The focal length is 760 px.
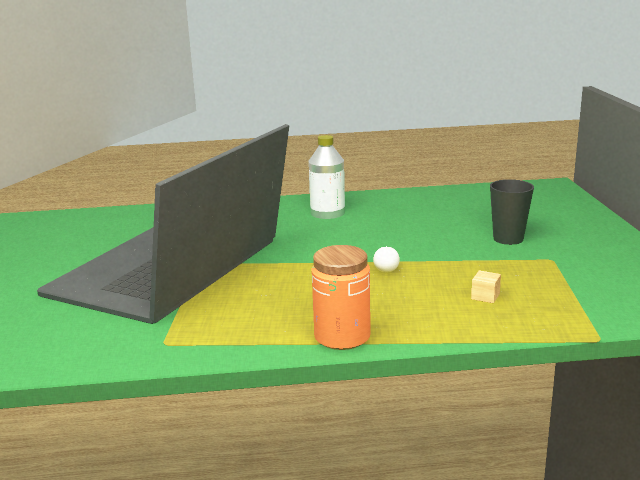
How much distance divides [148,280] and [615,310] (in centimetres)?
71.8

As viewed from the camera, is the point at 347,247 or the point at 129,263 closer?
the point at 347,247

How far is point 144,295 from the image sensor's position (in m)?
1.169

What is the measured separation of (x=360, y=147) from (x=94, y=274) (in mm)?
4172

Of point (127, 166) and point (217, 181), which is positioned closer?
point (217, 181)

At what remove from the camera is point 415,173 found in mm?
4709

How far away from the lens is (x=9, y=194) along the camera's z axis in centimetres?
459.0

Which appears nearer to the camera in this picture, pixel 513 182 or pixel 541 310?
pixel 541 310

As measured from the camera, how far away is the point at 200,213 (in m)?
1.121

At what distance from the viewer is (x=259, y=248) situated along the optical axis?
1345 mm

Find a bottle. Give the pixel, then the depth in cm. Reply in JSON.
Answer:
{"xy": [326, 181], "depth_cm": 145.9}

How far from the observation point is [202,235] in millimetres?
1147

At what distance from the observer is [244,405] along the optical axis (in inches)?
96.91

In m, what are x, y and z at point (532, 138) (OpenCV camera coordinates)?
(1.511, -0.721, 5.378)

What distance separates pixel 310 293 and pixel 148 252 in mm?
327

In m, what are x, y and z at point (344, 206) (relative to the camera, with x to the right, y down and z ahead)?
(0.049, -0.067, 1.505)

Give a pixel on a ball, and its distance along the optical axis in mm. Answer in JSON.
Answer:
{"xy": [386, 259], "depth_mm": 1220}

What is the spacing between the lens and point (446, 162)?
16.092ft

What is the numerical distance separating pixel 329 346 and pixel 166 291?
262mm
